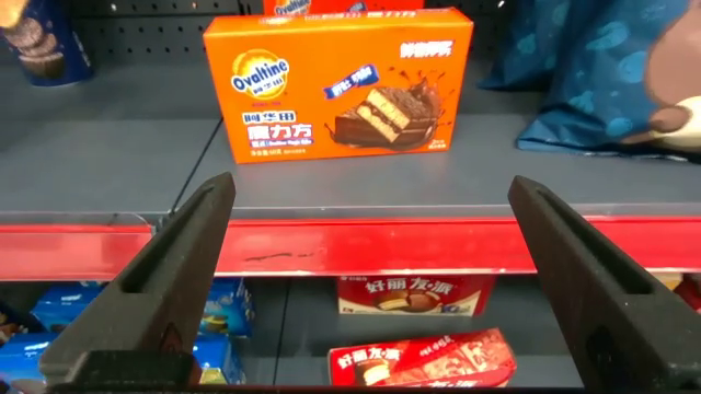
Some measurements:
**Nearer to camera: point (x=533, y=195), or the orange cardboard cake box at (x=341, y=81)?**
point (x=533, y=195)

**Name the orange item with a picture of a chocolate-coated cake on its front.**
It is a box of Ovaltine chocolate-coated snack cakes.

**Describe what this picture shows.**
Two dark gripper fingers reach toward grey store shelves with a red front strip, holding an orange Ovaltine box, red snack packages and various blue packages.

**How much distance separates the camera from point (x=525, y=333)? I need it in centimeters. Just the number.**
67.5

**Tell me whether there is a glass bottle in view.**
No, there is no glass bottle in view.

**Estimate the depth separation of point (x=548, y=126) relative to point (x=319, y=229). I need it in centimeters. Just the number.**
6.2

